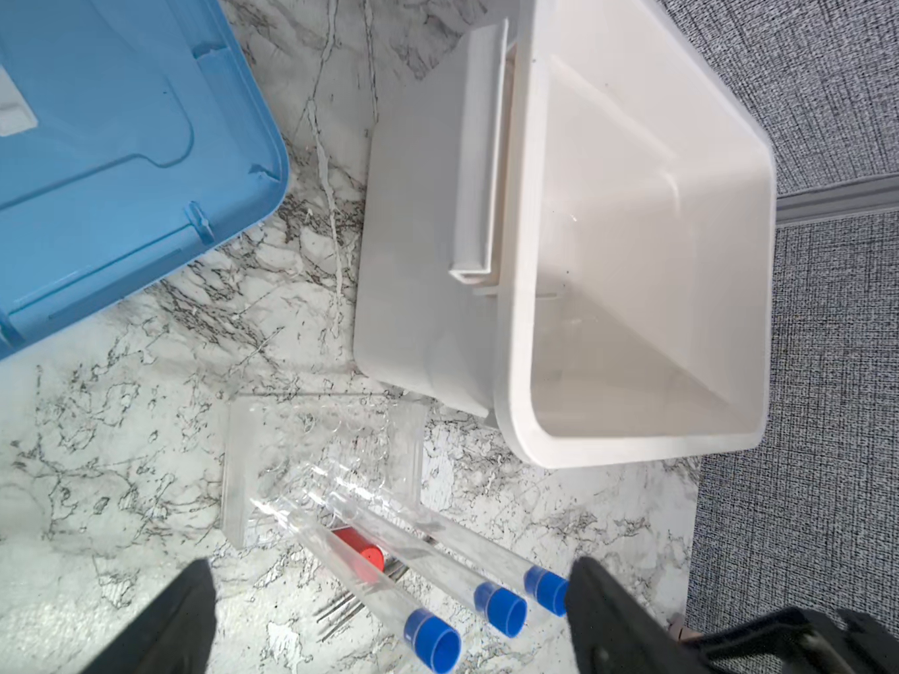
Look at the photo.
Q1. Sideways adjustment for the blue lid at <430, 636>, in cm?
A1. It's 1.7 cm to the right.

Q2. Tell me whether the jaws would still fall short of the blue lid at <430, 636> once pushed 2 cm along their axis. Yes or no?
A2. Yes.

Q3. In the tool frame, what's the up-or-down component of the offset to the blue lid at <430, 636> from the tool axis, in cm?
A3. Around 8.3 cm down, I think.

